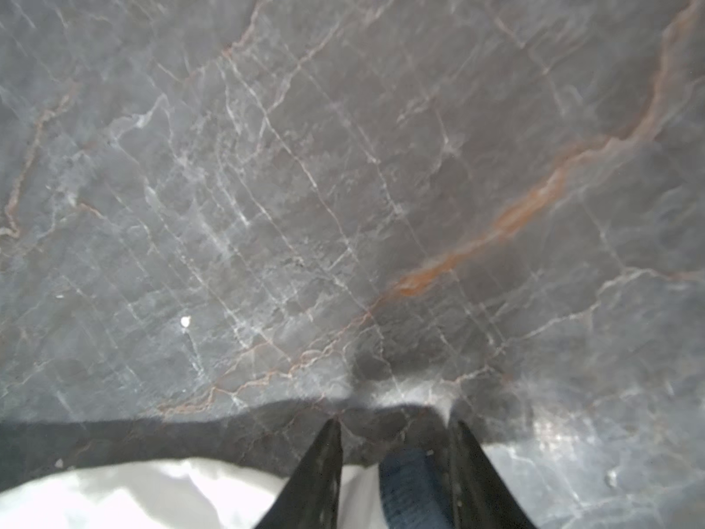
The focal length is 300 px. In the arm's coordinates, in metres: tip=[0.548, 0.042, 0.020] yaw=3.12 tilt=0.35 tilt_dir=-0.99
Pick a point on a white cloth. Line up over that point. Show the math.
White cloth: pixel (221, 491)
Going straight down, the gripper lands at: (396, 421)
Gap right in the picture ≈ -0.065 m
Gap up in the picture ≈ -0.031 m
Picture right, in the arm's axes = (cos(yaw), sin(yaw)) = (cos(3.12), sin(3.12)) = (-1.000, 0.022)
Picture up, in the arm's axes = (-sin(yaw), cos(yaw)) = (-0.022, -1.000)
Move = gap right * picture right + gap up * picture up = -0.065 * (-1.000, 0.022) + (-0.031) * (-0.022, -1.000) = (0.066, 0.030) m
Target = tip + move = (0.548, 0.042) + (0.066, 0.030) = (0.614, 0.072) m
Distance to move = sqrt(0.066^2 + 0.030^2) = 0.072 m
Lined up to begin with (within 0.02 m)? 0.072 >= 0.02, so no
